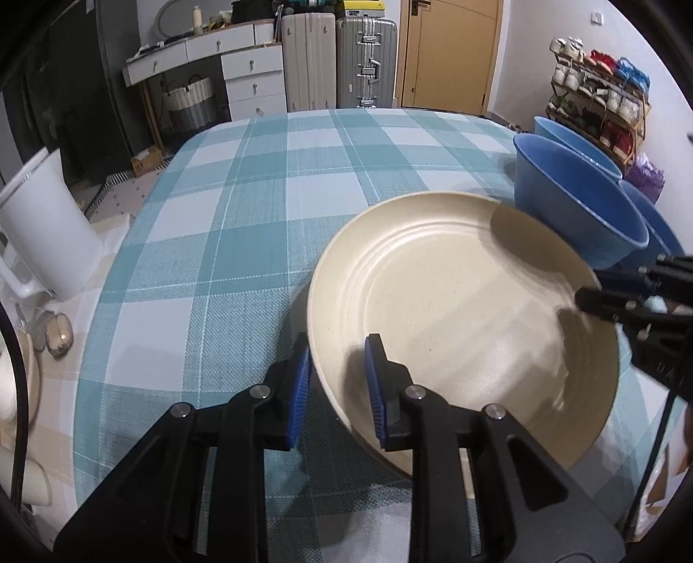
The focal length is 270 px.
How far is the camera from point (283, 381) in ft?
0.269

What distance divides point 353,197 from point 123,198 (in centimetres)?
178.6

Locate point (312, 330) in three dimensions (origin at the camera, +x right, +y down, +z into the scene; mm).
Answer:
(-12, 26, 113)

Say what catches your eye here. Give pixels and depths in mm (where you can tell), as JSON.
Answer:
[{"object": "shoe rack", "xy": [598, 100]}, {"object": "white kettle", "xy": [43, 225]}, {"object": "teal checked tablecloth", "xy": [260, 217], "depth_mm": 250}, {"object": "cream plate", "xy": [459, 312], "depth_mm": 170}, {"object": "large blue bowl", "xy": [576, 208]}]

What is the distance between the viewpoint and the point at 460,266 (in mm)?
191

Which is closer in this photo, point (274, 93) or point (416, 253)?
point (416, 253)

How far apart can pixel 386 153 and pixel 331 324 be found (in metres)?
0.294

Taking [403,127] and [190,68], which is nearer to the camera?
[403,127]

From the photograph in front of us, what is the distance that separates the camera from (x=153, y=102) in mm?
1379

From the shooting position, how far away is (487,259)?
0.642 feet

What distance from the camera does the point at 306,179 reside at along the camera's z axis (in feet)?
0.972

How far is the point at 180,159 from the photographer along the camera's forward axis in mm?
361

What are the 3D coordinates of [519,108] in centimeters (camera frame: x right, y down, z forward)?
(180.6, -161.2, 179.5)

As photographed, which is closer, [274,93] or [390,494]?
[390,494]

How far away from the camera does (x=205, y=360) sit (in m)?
0.155

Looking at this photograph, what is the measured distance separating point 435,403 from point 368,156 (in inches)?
13.20

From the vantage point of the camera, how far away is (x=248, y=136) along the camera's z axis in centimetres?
39.6

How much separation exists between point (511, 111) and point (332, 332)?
3.049 metres
